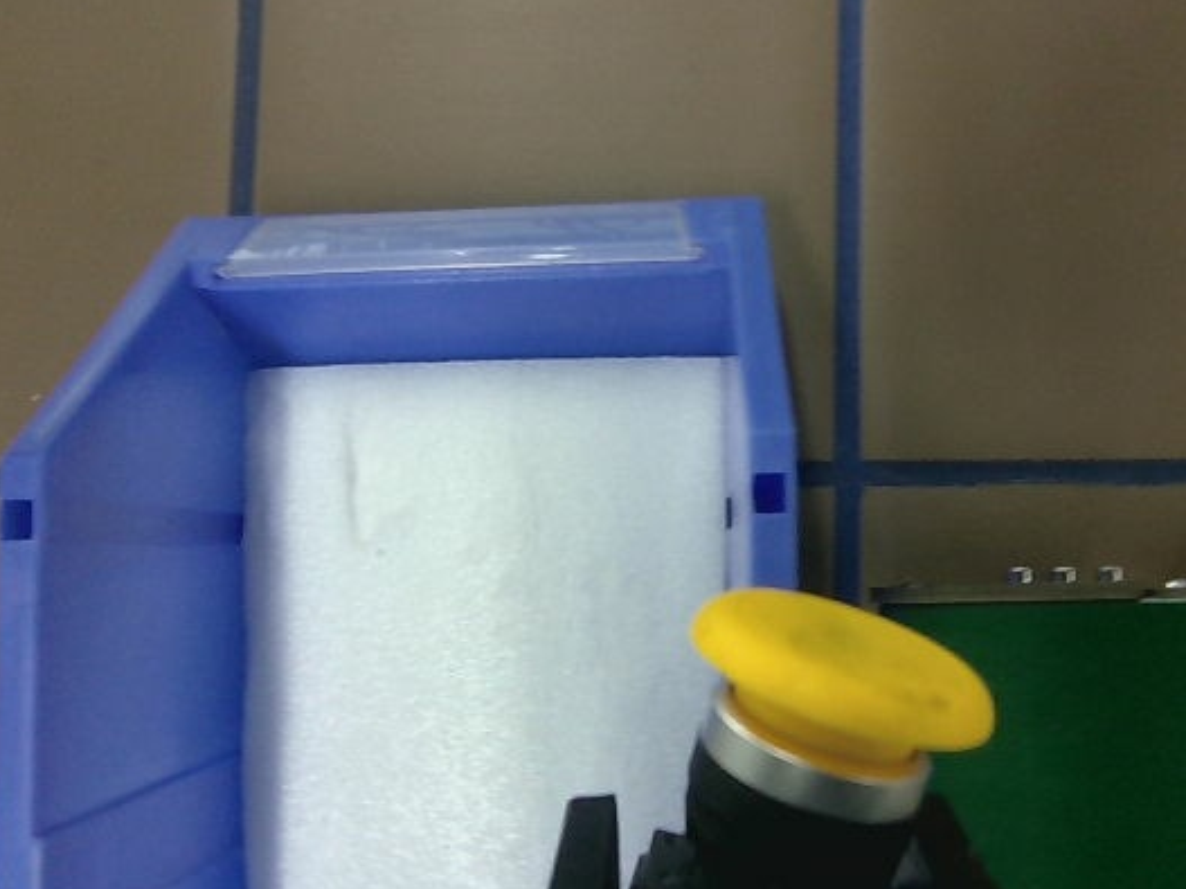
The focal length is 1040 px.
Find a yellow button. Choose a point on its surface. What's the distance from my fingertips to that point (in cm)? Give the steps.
Where the fingertips would meet: pixel (753, 857), depth: about 16.0 cm
Yellow button: pixel (842, 687), depth: about 13.0 cm
Forward = object depth - fingertip depth = 13.0 - 16.0 = -3.0 cm
Right of the fingertips: about 0.9 cm
Down from the fingertips: about -3.2 cm
Total distance = sqrt(forward^2 + right^2 + down^2) = sqrt((-3.0)^2 + 0.9^2 + (-3.2)^2) = 4.5 cm
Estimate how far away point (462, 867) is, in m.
0.355
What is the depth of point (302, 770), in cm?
35.8
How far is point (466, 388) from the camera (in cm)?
37.3
